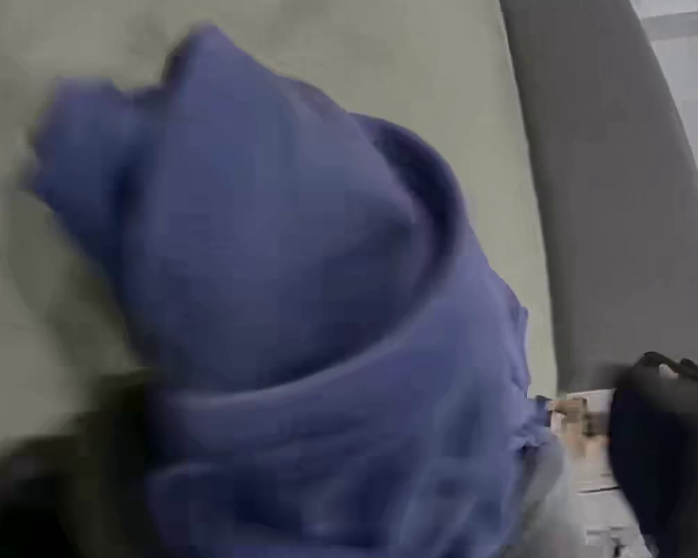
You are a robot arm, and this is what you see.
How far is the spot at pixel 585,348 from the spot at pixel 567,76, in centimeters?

It comes to 85.4 cm.

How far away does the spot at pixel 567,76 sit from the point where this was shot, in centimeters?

The camera is 100.4 cm from the spot at pixel 567,76.

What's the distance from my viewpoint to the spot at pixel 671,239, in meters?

It's roughly 0.784 m from the lens.

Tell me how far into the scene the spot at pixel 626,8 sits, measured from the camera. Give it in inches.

The camera is 35.3 in from the spot at pixel 626,8.

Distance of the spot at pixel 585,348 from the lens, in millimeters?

It's roughly 885 mm from the lens.

